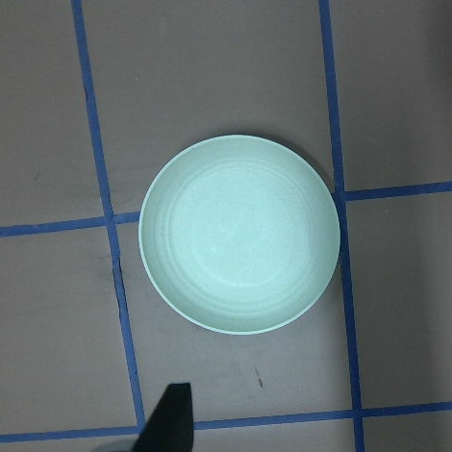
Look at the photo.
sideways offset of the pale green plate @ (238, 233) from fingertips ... Left: 3 inches
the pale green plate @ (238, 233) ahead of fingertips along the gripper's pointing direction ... 12 inches
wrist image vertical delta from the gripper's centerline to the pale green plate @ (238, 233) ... Up: 1 inch
